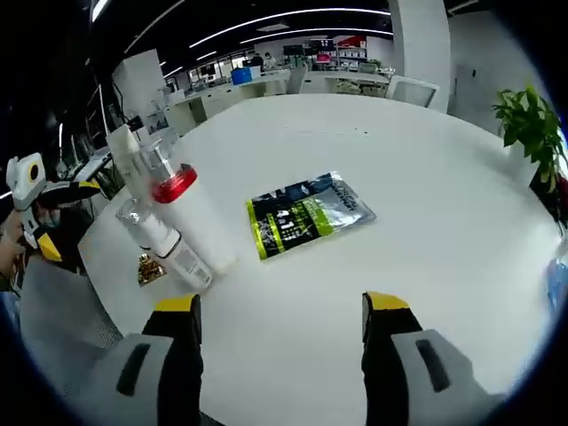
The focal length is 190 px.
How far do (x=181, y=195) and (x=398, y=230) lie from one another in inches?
9.51

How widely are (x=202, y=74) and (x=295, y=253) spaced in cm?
585.5

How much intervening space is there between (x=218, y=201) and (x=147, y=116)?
4250 millimetres

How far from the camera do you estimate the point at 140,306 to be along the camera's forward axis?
17.7cm

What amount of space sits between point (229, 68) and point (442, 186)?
5705 mm

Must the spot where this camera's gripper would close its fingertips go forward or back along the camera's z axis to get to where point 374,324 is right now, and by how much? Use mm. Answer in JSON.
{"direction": "back", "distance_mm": 58}

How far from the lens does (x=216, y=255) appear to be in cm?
18.1

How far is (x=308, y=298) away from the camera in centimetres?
17.2

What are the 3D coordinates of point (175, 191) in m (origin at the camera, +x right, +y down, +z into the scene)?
(-0.081, -0.016, 0.123)

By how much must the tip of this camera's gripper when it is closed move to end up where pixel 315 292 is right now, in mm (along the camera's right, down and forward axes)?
(22, 26, 48)

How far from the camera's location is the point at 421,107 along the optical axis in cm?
62.6

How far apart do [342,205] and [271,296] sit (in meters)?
0.151

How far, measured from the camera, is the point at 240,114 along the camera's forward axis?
28.29 inches

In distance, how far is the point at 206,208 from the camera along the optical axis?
158mm

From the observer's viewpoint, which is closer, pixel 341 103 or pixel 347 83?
pixel 341 103

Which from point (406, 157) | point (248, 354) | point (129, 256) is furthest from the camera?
point (406, 157)

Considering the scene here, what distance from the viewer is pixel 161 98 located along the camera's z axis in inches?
103.09

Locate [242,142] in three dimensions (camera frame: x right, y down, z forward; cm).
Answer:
(-10.8, -18.8, 47.0)

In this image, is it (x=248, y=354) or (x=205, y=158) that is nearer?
(x=248, y=354)

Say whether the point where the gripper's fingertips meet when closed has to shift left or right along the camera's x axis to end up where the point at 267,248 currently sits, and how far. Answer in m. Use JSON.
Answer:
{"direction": "left", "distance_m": 0.030}

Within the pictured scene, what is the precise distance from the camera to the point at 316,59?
345.2cm

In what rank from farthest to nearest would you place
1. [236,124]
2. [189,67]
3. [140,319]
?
[189,67] → [236,124] → [140,319]

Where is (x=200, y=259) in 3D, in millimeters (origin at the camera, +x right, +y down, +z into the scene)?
(-83, 48, 171)

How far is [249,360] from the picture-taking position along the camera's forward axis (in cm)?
13.2

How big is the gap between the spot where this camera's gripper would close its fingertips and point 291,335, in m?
0.063

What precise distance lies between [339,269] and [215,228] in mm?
135
